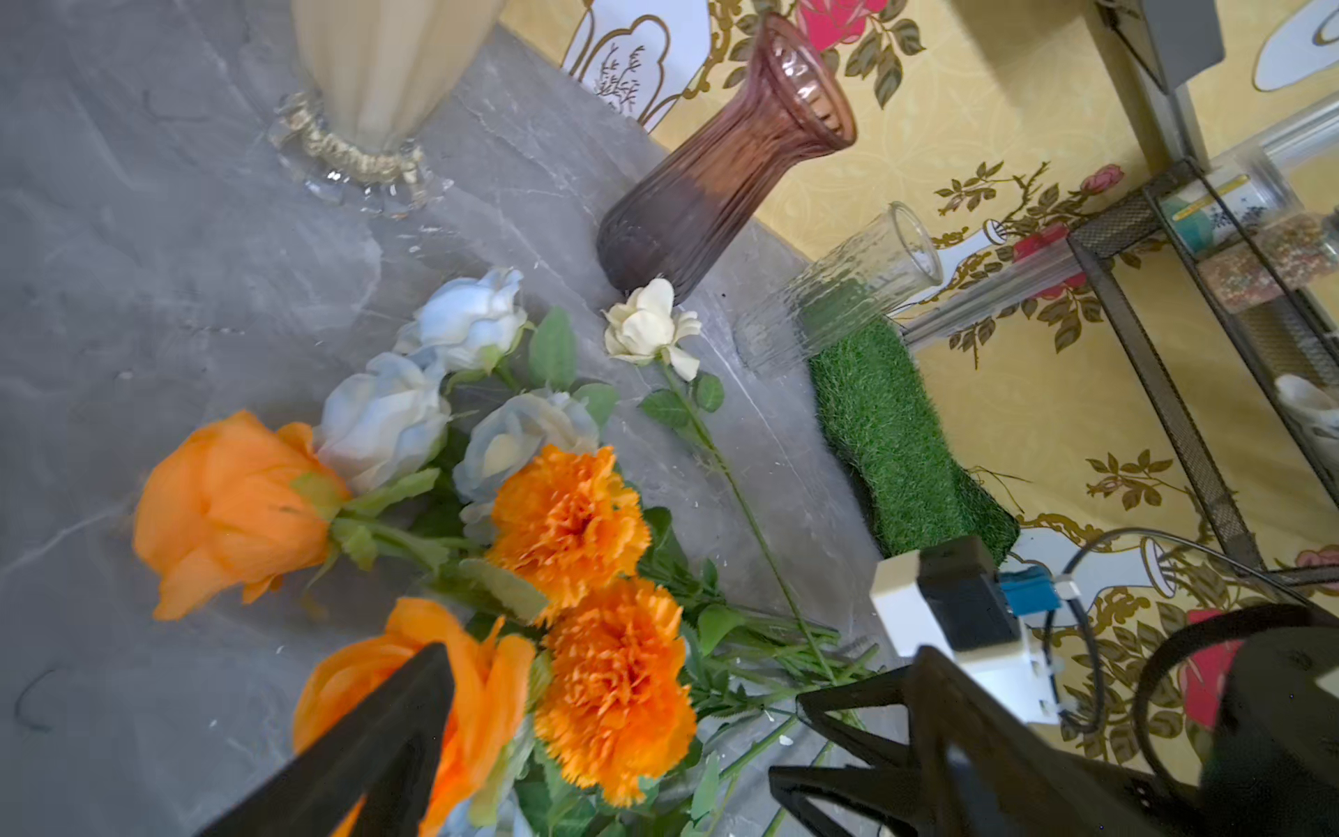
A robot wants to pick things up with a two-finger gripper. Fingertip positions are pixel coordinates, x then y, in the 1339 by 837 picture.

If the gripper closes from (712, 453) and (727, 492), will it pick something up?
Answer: No

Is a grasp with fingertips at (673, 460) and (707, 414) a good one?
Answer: No

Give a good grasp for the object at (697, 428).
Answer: [[690, 474], [720, 429]]

